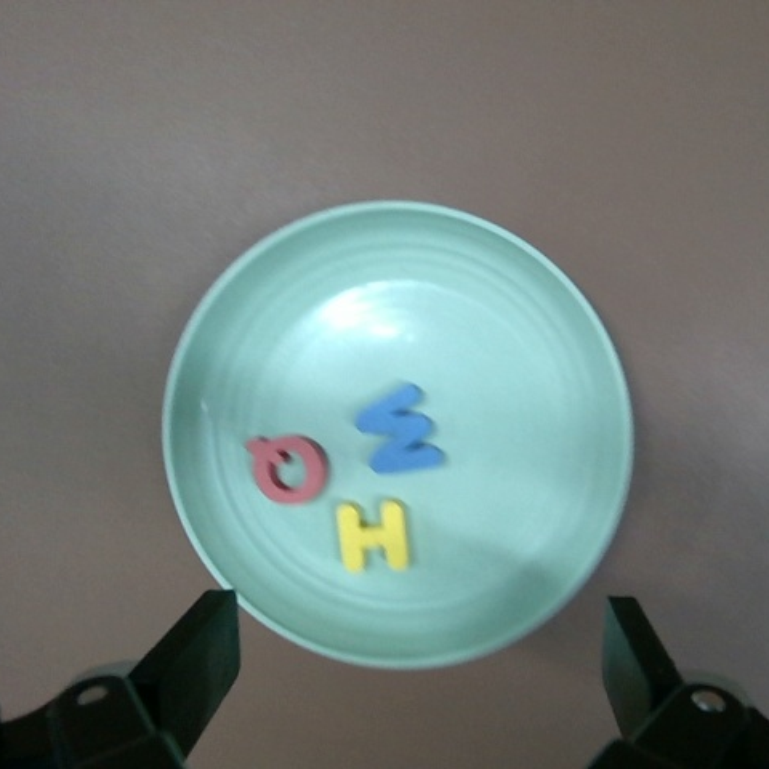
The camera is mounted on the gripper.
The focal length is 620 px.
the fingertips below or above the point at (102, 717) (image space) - above
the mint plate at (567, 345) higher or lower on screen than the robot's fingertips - higher
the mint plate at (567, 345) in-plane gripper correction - right by 5.6 cm, then up by 7.3 cm
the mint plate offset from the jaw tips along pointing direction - 11.2 cm
